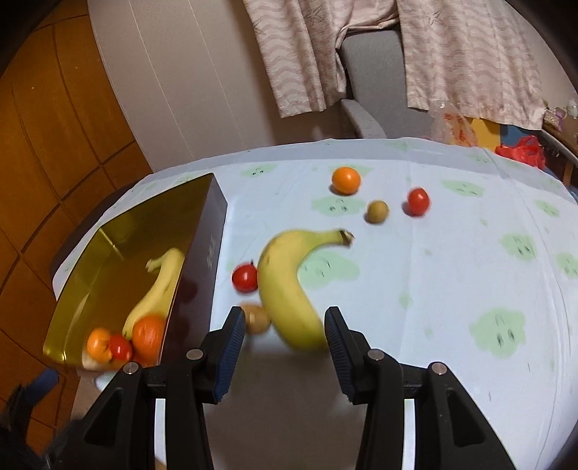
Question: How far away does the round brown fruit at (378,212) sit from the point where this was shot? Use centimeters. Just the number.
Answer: 21.5

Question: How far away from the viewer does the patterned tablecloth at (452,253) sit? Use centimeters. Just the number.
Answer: 16.9

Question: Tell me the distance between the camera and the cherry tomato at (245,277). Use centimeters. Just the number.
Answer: 19.0

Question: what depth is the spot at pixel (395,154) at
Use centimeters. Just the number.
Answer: 32.0

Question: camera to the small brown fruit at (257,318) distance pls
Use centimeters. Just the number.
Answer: 15.7

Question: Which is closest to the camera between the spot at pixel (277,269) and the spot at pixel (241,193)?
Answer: spot at pixel (277,269)

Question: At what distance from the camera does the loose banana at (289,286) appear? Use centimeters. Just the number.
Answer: 16.0

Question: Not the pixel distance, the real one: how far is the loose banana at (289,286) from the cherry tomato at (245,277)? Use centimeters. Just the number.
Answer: 4.9

